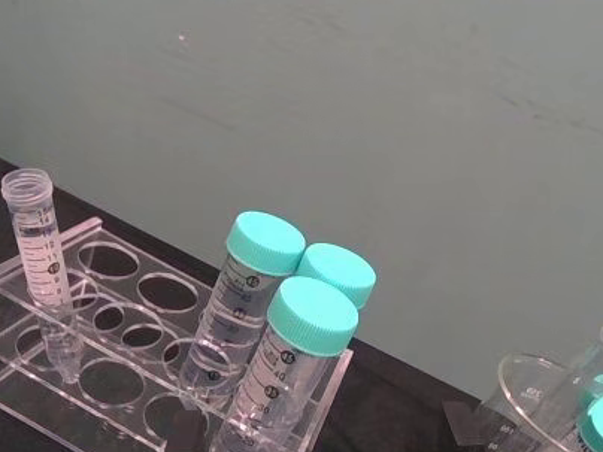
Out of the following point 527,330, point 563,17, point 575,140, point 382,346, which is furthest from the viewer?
point 382,346

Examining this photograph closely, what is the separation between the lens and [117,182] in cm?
87.8

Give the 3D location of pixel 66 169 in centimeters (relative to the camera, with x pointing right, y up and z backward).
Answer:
(-36.0, 8.7, -89.4)

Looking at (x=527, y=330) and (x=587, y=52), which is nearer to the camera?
(x=587, y=52)

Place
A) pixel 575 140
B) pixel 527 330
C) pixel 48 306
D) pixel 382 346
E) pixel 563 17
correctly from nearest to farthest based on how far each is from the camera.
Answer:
pixel 48 306 → pixel 563 17 → pixel 575 140 → pixel 527 330 → pixel 382 346

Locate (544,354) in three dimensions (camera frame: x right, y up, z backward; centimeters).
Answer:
(32.4, -17.2, -78.7)

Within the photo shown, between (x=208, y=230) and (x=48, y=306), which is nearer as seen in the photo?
(x=48, y=306)

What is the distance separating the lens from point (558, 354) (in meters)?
0.782

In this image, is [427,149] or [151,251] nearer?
[151,251]

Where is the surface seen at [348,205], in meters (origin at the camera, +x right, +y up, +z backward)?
(0.063, 0.028, -0.791)

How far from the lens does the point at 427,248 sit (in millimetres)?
783

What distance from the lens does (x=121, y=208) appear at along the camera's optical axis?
2.928 ft

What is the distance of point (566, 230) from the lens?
0.720 metres

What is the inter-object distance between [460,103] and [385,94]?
90 mm

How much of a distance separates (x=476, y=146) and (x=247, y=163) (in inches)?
11.93

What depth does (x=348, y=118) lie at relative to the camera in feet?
2.450

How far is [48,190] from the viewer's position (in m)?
0.225

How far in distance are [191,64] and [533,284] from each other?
530 mm

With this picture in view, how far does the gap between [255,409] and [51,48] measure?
2.470ft

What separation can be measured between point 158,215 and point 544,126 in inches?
21.37

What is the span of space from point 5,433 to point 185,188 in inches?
23.56

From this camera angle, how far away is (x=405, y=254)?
0.795 meters

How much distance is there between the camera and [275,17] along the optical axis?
72.6 cm
